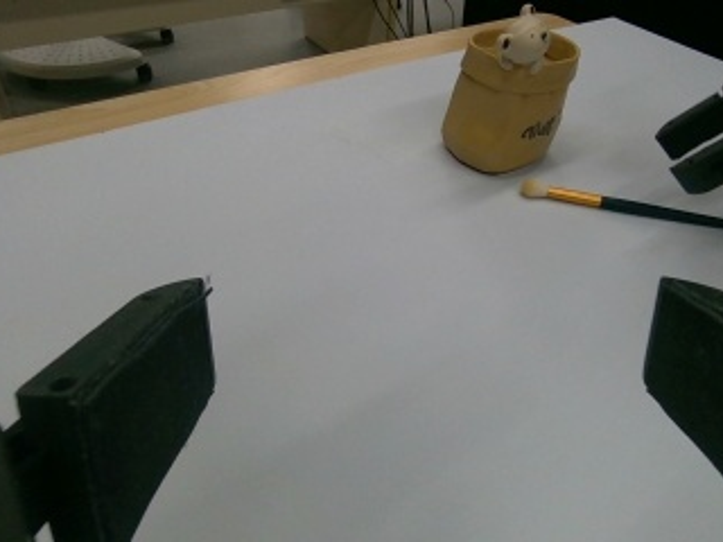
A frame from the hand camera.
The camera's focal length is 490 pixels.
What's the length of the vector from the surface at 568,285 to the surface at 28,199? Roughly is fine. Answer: That's roughly 33 cm.
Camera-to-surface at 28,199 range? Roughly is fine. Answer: 31 cm from the camera.
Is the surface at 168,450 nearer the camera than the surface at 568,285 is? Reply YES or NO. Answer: YES
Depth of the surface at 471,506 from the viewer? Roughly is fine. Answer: The depth is 18 cm.
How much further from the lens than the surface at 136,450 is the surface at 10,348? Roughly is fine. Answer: 16 cm, approximately.
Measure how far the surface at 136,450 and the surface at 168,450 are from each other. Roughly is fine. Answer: Looks like 1 cm.
